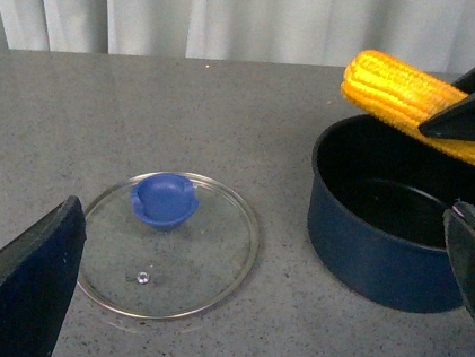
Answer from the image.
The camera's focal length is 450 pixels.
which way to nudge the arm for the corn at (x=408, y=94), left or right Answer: right
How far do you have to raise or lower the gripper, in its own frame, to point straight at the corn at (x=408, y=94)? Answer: 2.9 inches down
